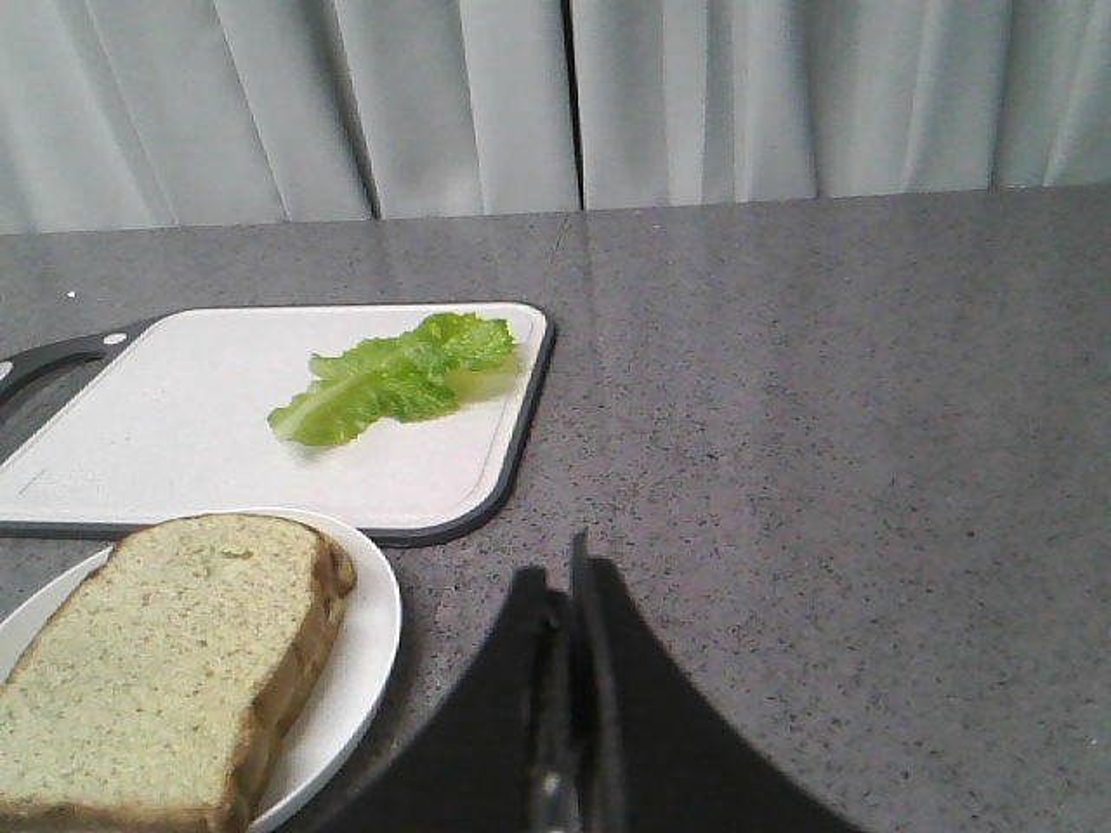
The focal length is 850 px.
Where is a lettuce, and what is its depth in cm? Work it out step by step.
Pixel: (401, 375)
Opposite edges: (272, 423), (512, 339)
Size in the image = √((512 - 272)² + (423 - 339)²) = 254 px
Real size ≈ 14.9 cm
Depth = focal length × real size / size in the image = 850 × 14.9 / 254 = 49.9 cm
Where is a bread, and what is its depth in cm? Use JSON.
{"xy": [164, 653], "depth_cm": 32.8}
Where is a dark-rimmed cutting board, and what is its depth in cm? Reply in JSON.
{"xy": [209, 434], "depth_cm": 51.2}
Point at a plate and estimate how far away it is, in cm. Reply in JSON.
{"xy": [360, 653], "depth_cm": 35.1}
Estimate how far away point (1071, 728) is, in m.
0.30
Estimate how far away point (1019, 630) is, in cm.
34.3
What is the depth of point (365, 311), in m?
0.63
